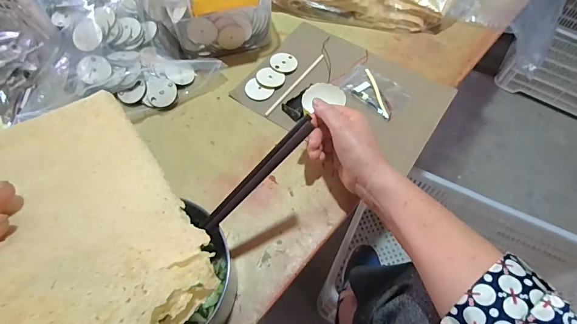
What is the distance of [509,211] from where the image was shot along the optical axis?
36.53 inches

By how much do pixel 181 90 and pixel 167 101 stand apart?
0.106 feet

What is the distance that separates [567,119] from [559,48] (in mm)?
268

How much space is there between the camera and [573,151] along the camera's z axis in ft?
4.144

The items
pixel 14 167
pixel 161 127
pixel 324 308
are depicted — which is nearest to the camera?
pixel 14 167

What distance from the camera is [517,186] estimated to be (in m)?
1.287

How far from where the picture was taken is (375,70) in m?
0.545

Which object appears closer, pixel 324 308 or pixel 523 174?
pixel 324 308

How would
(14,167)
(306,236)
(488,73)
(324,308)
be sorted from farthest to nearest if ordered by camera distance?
1. (488,73)
2. (324,308)
3. (306,236)
4. (14,167)

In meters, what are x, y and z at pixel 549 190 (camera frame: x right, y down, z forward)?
(0.953, 0.103, 1.254)

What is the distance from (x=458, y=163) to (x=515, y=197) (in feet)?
0.785

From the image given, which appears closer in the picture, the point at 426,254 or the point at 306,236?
the point at 426,254

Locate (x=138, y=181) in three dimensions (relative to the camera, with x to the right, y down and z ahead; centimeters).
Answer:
(-6.6, 0.8, 15.1)

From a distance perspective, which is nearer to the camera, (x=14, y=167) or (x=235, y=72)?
(x=14, y=167)

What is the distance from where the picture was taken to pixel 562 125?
1309 millimetres

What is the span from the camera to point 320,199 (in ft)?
1.442

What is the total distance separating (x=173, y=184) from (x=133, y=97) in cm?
15.9

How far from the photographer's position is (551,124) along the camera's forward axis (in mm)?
1320

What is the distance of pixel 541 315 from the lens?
0.874 feet

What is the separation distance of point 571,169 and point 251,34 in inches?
51.76

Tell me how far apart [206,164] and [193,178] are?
2.6 cm

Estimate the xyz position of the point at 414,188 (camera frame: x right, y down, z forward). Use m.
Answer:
(0.129, 0.027, 0.352)

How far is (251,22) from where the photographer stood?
0.538 metres
